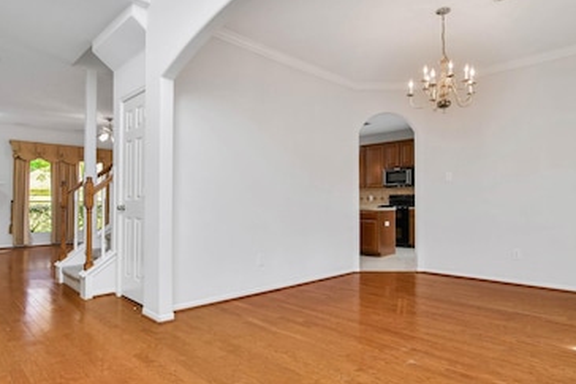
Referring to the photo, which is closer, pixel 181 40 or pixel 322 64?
pixel 181 40

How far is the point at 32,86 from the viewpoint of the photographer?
228 inches

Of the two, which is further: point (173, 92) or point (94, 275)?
point (94, 275)

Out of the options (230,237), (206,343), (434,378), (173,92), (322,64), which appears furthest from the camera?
(322,64)

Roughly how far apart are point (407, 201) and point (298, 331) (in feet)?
20.2

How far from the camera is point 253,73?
4153 mm

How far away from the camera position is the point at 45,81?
558 centimetres

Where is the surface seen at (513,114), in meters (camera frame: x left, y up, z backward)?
(-2.75, 0.94, -4.65)

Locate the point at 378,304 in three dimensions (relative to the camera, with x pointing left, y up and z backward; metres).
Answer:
(-0.89, -1.10, -3.72)

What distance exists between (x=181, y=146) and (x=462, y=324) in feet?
9.48

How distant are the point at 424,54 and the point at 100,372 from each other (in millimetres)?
4343

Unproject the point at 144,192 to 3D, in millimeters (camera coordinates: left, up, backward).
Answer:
(1292, -3, -3465)

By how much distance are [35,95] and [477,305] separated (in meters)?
7.01

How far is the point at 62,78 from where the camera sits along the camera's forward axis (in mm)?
5433

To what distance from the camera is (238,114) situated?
4.00 metres

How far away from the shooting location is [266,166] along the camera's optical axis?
4237mm

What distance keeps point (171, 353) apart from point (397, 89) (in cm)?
454

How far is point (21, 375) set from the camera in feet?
7.20

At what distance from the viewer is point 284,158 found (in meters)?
4.43

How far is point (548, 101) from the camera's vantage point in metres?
4.40

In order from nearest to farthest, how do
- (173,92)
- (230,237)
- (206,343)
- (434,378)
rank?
(434,378) → (206,343) → (173,92) → (230,237)

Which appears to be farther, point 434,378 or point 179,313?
point 179,313

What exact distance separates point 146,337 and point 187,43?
219 cm
